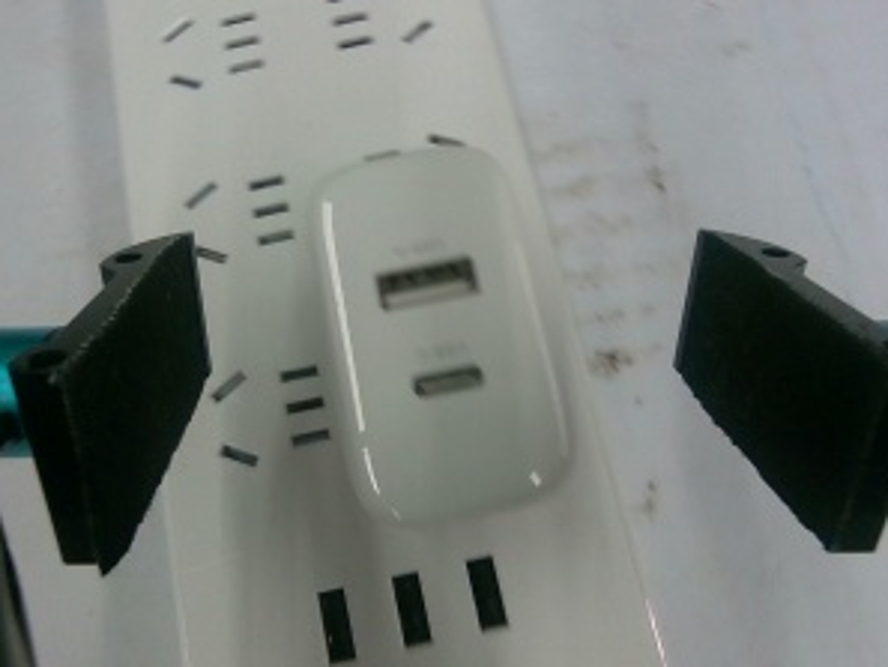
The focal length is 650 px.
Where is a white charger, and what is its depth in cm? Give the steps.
Pixel: (449, 429)
Endpoints: (396, 155), (468, 513)
Size in pixels = sqrt((468 - 396)^2 + (513 - 155)^2) = 365 px
Physical size ≈ 7.4 cm
Depth = focal length * physical size / size in pixels = 650 * 7.4 / 365 = 13.2 cm
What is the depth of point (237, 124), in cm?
14.4
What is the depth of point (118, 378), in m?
0.08
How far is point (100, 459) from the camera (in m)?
0.07
